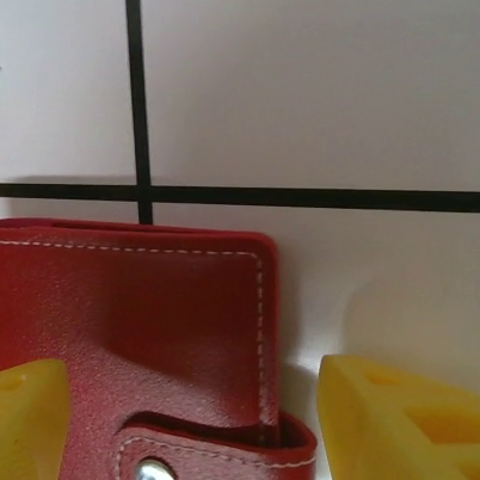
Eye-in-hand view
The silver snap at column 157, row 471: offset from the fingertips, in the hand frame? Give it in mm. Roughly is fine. Looks like 8 millimetres left, 24 millimetres down and 3 millimetres back.
